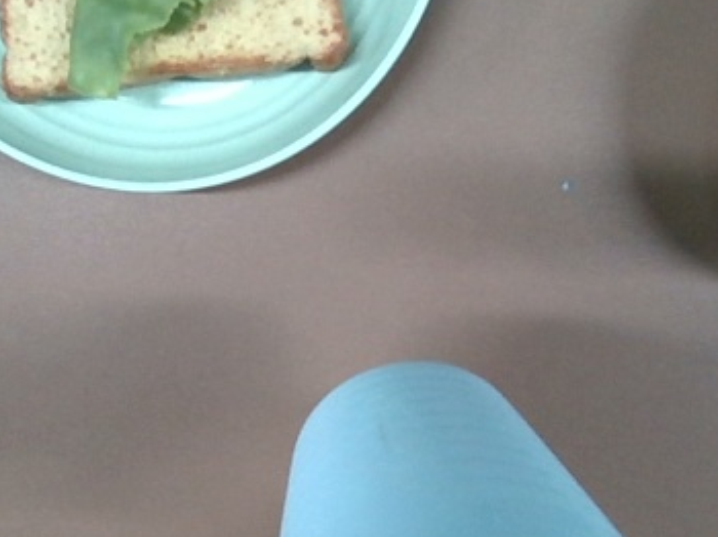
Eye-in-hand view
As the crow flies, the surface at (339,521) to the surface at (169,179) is 16.8cm.
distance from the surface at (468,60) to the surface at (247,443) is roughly 16.5cm
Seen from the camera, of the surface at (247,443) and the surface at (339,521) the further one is the surface at (247,443).
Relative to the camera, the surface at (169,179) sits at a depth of 27.2cm.
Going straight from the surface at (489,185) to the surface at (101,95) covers 13.7cm.
